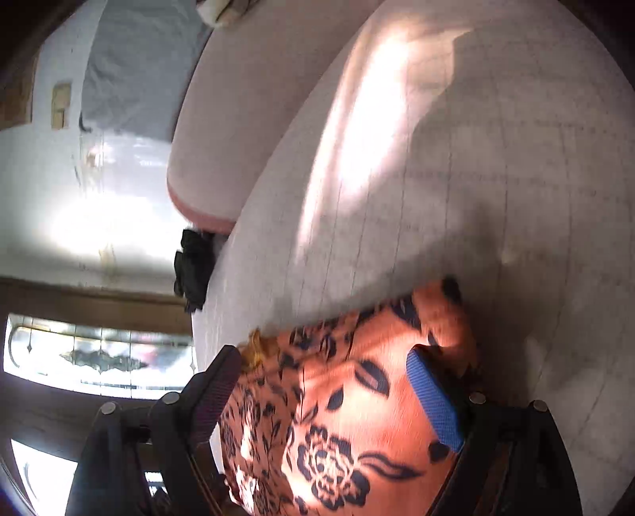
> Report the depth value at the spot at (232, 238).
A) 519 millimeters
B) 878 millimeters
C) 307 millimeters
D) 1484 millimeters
A
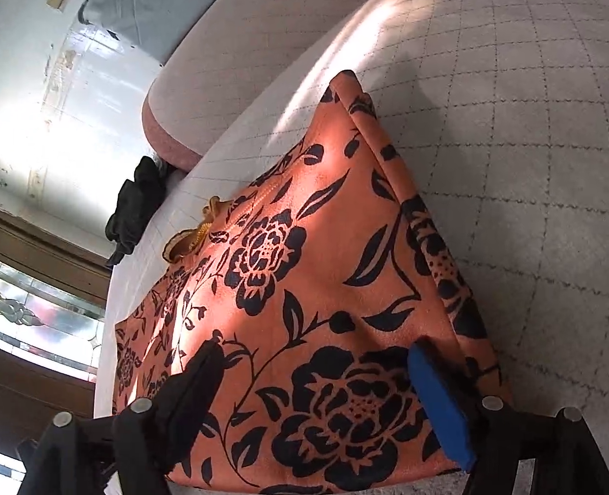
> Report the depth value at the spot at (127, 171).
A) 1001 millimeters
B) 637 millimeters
A
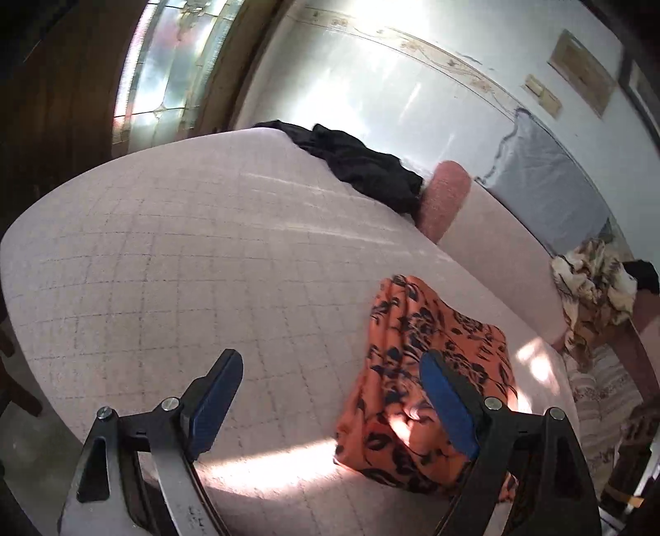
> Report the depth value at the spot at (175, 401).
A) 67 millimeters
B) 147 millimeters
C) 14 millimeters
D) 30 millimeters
A
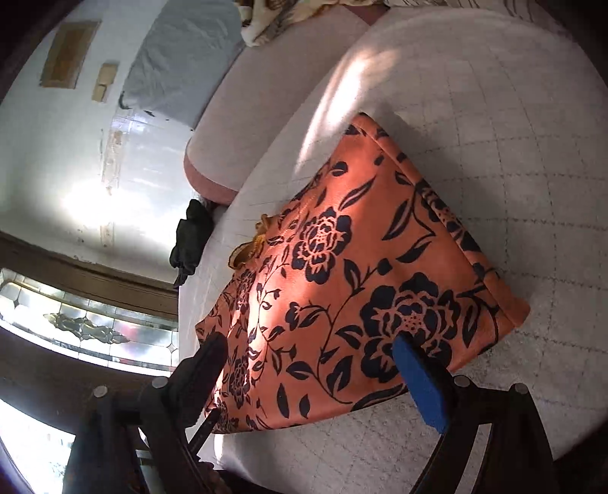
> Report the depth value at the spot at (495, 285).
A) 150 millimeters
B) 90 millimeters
B
